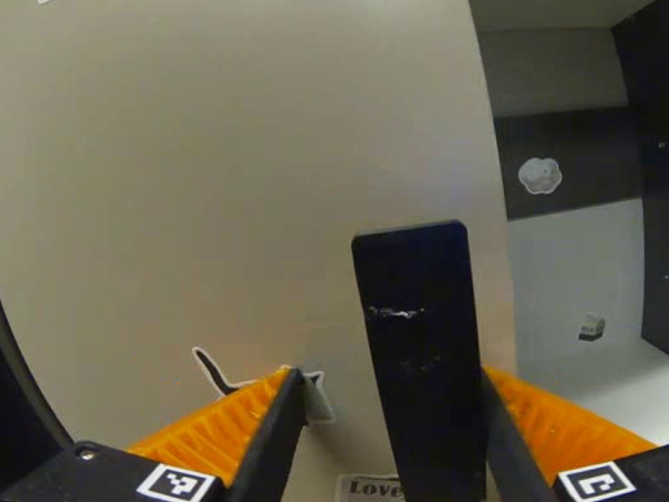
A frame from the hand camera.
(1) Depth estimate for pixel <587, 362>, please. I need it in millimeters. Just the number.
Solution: 409
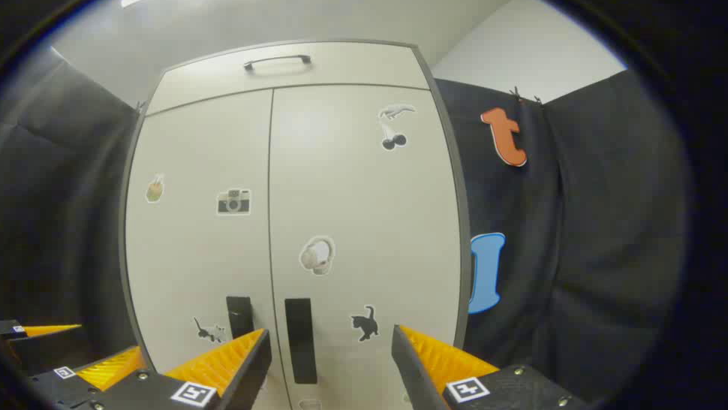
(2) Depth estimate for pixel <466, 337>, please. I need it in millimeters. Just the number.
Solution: 556
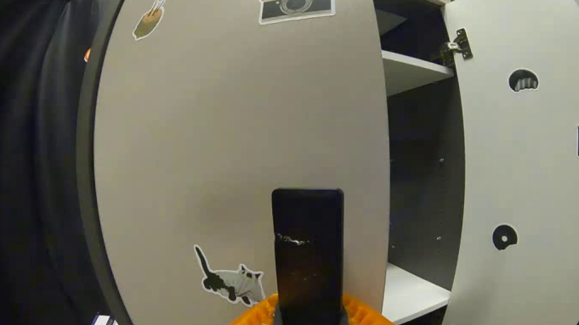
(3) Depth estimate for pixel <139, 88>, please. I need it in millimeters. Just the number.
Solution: 173
